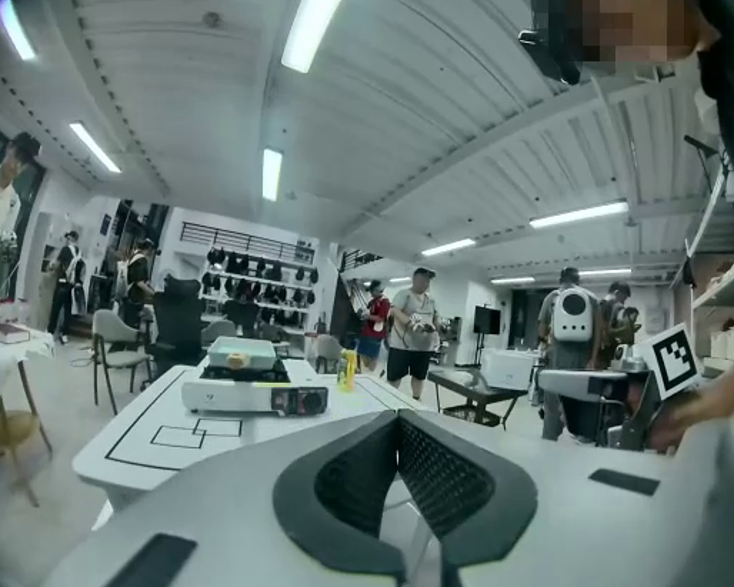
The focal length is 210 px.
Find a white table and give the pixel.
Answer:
(152,437)

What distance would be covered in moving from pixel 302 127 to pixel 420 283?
2.071 meters

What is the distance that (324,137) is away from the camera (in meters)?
2.054

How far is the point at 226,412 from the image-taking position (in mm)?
440

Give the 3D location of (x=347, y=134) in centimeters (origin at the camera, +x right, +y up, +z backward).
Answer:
(-23.7, 165.1, -198.0)

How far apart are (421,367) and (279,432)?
6.340 ft

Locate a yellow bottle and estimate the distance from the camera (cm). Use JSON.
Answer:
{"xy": [346, 366], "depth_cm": 72.0}

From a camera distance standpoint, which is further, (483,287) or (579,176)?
(483,287)

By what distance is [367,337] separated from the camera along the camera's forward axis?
3217 millimetres

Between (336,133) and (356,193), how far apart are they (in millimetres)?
1168

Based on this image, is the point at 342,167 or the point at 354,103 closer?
the point at 354,103

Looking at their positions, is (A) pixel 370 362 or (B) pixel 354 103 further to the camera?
(A) pixel 370 362

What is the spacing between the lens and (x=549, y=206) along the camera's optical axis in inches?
86.71

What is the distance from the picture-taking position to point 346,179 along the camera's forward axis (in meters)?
2.790

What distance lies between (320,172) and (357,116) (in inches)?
43.30

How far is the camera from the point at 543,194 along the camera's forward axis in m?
2.039

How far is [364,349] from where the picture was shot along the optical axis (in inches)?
127.33

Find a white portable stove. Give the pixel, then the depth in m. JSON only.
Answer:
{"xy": [253, 390], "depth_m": 0.463}

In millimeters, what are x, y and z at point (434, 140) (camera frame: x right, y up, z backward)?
(640, 1550, -1842)

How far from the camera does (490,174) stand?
6.680 ft
